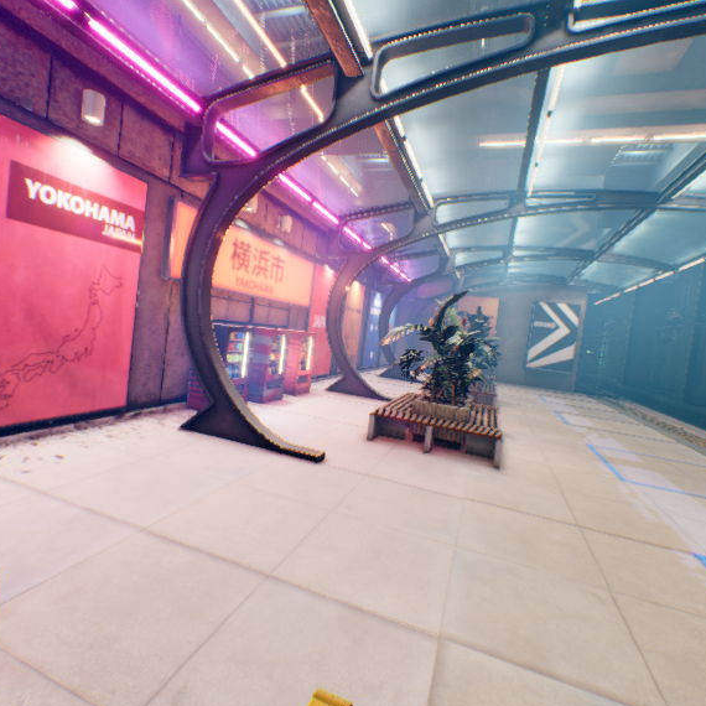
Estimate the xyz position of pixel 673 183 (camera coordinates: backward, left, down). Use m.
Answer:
(-10.14, -8.16, -4.33)

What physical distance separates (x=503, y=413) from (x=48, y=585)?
44.3ft

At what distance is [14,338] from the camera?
224 inches

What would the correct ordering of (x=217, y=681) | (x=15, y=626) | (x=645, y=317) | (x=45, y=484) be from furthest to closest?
(x=645, y=317), (x=45, y=484), (x=15, y=626), (x=217, y=681)

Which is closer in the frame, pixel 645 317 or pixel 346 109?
pixel 346 109

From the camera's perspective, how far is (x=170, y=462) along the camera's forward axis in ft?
19.4

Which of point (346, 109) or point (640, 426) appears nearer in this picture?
point (346, 109)

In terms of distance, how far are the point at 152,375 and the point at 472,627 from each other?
7.50 meters

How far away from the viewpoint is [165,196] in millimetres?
8020

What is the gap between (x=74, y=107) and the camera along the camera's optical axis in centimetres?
608

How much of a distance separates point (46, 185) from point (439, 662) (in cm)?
757

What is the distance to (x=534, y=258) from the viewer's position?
18531 mm

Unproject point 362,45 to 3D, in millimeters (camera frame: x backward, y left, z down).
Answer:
(-5900, -136, -4655)

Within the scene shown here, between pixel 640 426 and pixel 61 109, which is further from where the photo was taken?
pixel 640 426

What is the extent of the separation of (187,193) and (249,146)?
1.75 meters

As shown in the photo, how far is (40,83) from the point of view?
5.60 meters

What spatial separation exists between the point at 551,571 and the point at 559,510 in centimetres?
192

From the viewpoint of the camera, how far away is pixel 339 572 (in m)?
3.78

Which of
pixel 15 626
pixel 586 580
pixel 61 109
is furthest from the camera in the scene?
pixel 61 109

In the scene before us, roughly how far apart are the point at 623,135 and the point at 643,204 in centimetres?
956

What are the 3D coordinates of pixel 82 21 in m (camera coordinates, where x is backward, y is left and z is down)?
(-5.15, 3.61, -4.42)

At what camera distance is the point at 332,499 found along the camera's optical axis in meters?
5.34

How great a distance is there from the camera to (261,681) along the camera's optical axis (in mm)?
2550
